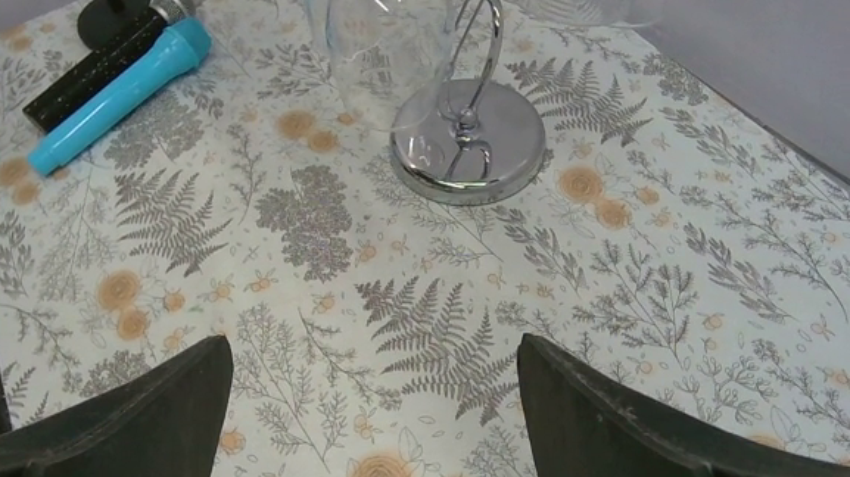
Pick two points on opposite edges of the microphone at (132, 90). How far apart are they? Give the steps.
Actual size ≈ 23.5 cm
Opposite edges: (40, 174), (204, 26)
Size in pixels = √((204 - 40)² + (174 - 26)²) = 221 px
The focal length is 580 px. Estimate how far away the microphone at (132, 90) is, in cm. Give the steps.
Depth = focal length · actual size / size in pixels = 580 · 23.5 / 221 = 61.7 cm
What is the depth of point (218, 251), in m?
0.525
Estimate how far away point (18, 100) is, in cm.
66.2
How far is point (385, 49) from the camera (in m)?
0.388
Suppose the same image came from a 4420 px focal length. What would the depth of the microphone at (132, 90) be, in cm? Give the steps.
Depth = focal length · actual size / size in pixels = 4420 · 23.5 / 221 = 470.0 cm
